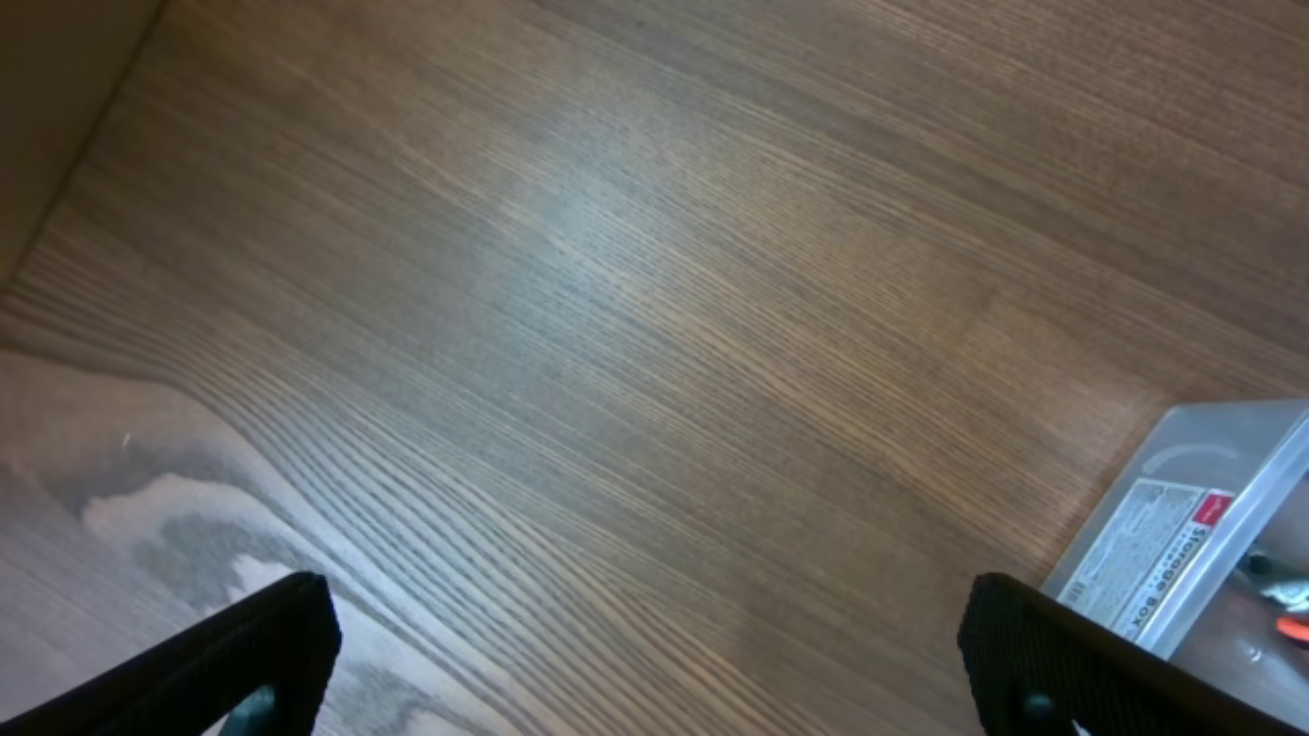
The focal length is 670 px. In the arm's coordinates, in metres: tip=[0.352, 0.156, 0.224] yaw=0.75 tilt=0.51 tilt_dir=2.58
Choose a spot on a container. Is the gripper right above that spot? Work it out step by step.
Container: at (1207, 497)
Going straight down, the gripper lands at: (721, 454)
Gap right in the picture ≈ 0.174 m
Gap up in the picture ≈ -0.005 m
Picture right, in the arm's axes = (cos(yaw), sin(yaw)) = (cos(0.75), sin(0.75)) = (0.732, 0.682)
Picture up, in the arm's axes = (-sin(yaw), cos(yaw)) = (-0.682, 0.732)
Move = gap right × picture right + gap up × picture up = 0.174 × (0.732, 0.682) + (-0.005) × (-0.682, 0.732) = (0.131, 0.115) m
Target = tip + move = (0.352, 0.156) + (0.131, 0.115) = (0.483, 0.271) m
Length of the move = √(0.131² + 0.115²) = 0.174 m
Lined up (within 0.02 m)? 0.174 ≥ 0.02, so no
